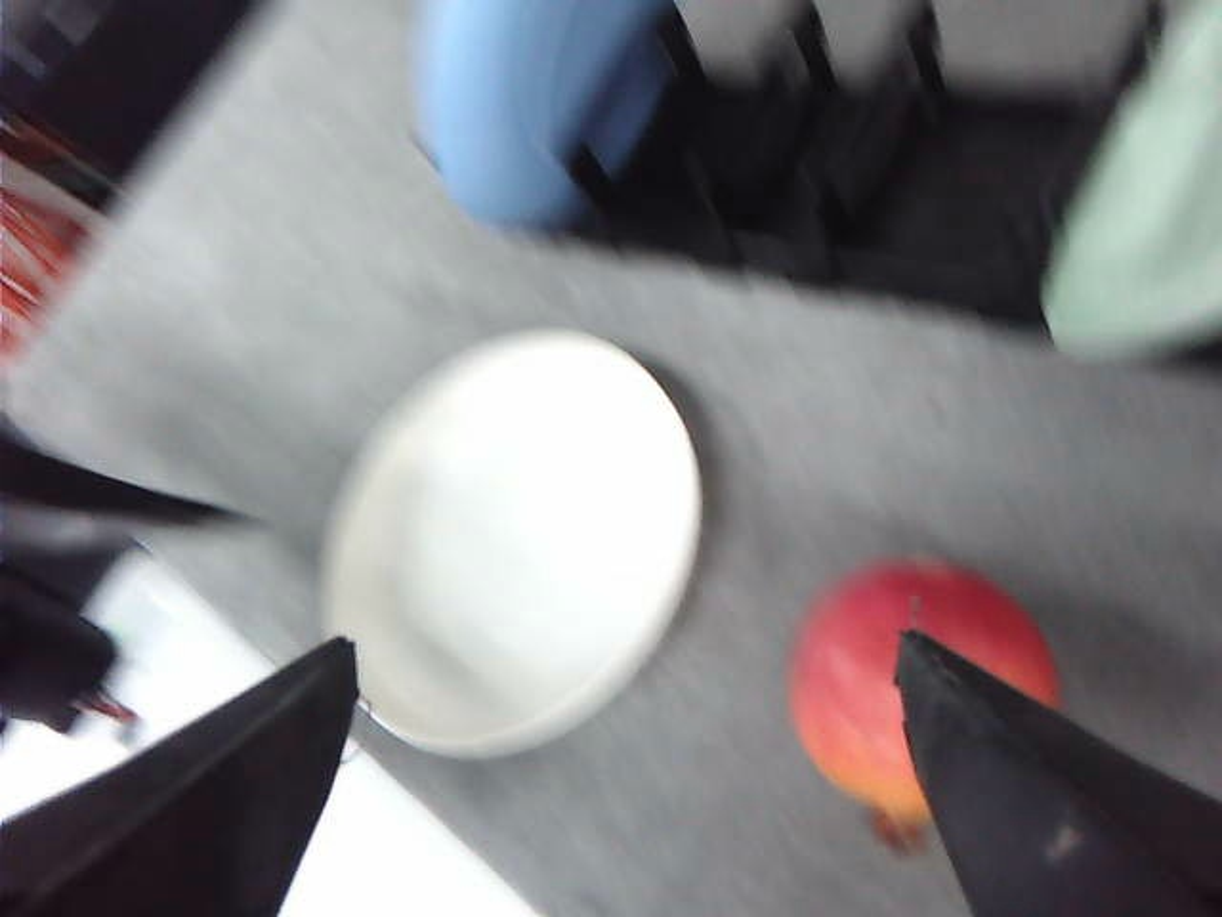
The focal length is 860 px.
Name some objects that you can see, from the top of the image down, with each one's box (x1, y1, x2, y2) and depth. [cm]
1. light green plate: [1044, 0, 1222, 357], 31.5 cm
2. black dish rack: [571, 4, 1165, 329], 39.7 cm
3. white bowl: [323, 331, 701, 757], 42.2 cm
4. red pomegranate: [790, 560, 1058, 848], 26.4 cm

